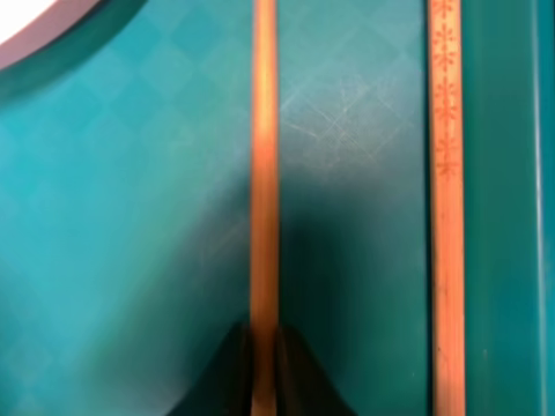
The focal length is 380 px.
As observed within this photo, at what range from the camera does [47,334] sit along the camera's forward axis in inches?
4.12

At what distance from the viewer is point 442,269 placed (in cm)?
9.3

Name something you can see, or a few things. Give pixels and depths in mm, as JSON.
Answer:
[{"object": "teal tray", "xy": [69, 254], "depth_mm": 104}]

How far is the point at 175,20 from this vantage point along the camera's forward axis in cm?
10.2

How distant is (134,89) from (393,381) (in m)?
0.104

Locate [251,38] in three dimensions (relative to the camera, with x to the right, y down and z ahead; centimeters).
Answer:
(-0.7, -4.5, 10.0)

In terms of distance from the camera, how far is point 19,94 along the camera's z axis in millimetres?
105

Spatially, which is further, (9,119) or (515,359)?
(9,119)

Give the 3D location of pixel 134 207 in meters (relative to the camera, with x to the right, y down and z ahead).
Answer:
(-0.040, 0.000, 0.103)

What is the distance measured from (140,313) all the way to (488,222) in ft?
0.301

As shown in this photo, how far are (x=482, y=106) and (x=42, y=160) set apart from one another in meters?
0.118

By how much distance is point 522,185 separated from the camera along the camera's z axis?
0.083m

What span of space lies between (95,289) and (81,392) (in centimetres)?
3.0

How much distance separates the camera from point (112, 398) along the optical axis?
0.337 feet

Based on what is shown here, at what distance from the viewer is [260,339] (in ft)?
0.317

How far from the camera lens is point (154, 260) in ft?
0.335
